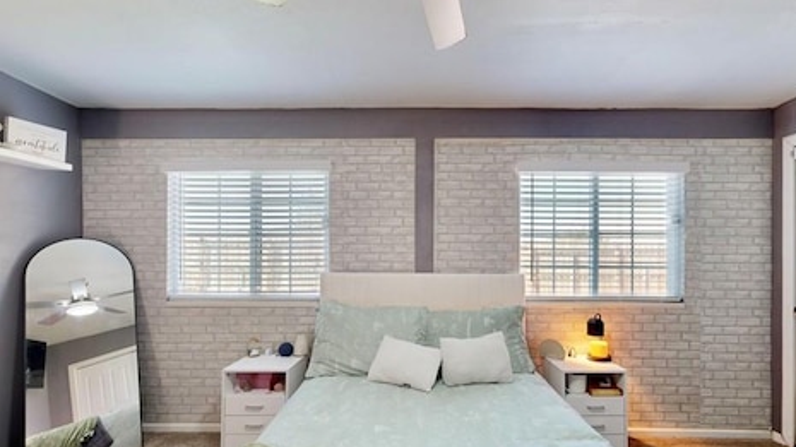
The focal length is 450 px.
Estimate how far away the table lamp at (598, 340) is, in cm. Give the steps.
Edges: (593, 314), (599, 361)
True size ≈ 34.3 cm
Apparent size = √((599 - 593)² + (361 - 314)²) = 47 px
Distance = focal length · true size / apparent size = 450 · 34.3 / 47 = 328.4 cm
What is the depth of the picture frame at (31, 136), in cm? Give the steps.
Edges: (2, 130), (67, 147)
True size ≈ 42.0 cm
Apparent size = √((67 - 2)² + (147 - 130)²) = 67 px
Distance = focal length · true size / apparent size = 450 · 42.0 / 67 = 282.1 cm
